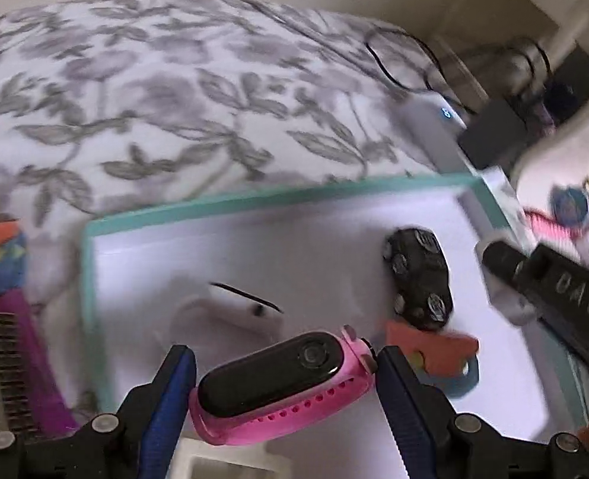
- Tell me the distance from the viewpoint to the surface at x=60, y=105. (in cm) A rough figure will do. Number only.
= 22
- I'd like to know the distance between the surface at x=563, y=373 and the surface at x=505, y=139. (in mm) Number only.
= 187
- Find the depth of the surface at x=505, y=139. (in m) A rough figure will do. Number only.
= 0.25
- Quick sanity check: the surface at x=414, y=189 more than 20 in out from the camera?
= No
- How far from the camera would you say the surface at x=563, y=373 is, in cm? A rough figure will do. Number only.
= 21
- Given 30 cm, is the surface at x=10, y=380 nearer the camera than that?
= Yes
